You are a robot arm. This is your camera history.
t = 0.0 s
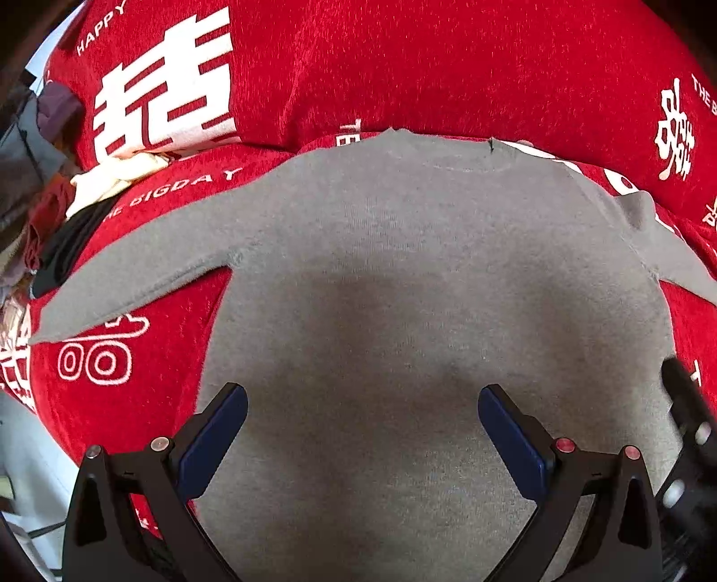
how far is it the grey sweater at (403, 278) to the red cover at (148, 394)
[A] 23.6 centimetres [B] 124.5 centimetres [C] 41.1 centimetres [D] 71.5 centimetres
A
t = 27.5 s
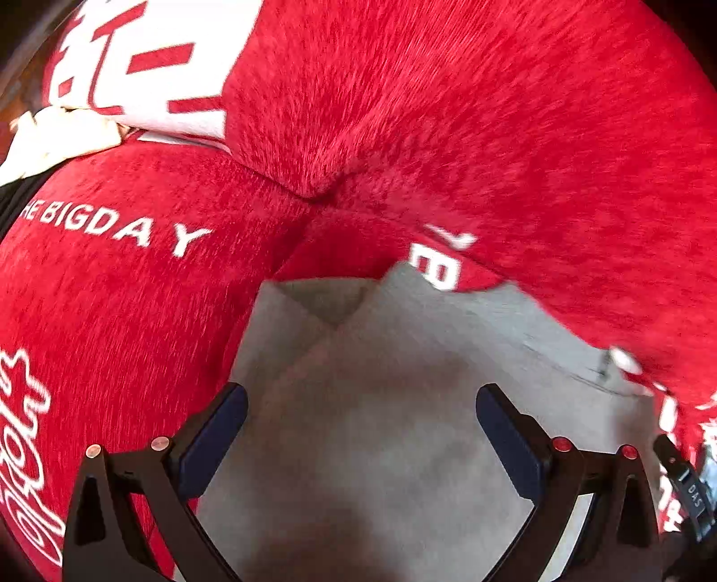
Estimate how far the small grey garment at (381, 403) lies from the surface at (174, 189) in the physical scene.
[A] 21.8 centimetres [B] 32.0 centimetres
A
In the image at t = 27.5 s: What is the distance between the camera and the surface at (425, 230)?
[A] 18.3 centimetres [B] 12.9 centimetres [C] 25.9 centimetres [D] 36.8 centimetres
A
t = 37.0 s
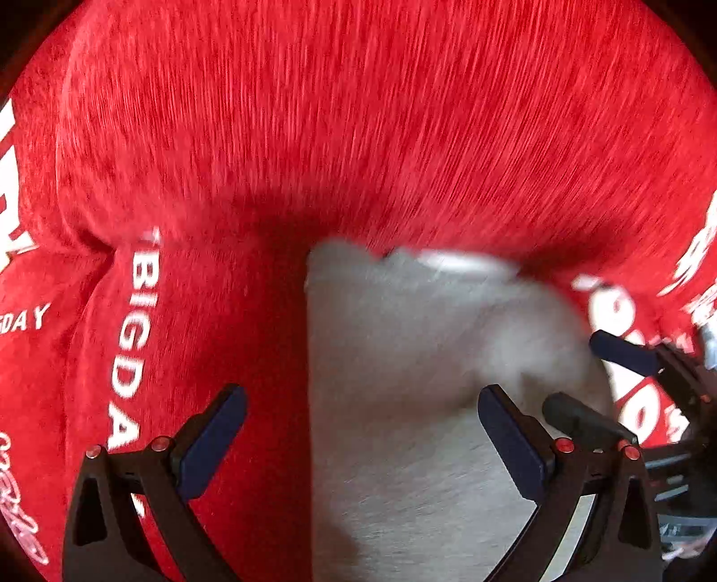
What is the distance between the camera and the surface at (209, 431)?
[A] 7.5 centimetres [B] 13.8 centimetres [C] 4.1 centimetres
A
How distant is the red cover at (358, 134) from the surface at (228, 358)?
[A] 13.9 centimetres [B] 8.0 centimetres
A
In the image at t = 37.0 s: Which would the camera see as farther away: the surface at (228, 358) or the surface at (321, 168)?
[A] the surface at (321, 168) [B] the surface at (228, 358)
B
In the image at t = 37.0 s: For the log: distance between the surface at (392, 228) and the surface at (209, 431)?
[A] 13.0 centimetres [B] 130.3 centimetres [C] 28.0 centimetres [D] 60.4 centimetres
A
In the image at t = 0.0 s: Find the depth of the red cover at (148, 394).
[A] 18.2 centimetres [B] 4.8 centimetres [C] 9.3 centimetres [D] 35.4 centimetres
A
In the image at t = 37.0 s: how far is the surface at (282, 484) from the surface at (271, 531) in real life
3.2 centimetres
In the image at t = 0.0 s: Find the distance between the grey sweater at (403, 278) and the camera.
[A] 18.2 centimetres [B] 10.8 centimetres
A
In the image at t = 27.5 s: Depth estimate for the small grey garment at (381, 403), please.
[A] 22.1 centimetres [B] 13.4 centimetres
B
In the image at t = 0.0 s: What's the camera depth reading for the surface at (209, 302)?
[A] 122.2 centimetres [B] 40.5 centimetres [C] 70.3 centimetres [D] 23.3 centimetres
D
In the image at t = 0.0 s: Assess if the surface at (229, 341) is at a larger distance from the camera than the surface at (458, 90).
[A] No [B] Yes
A
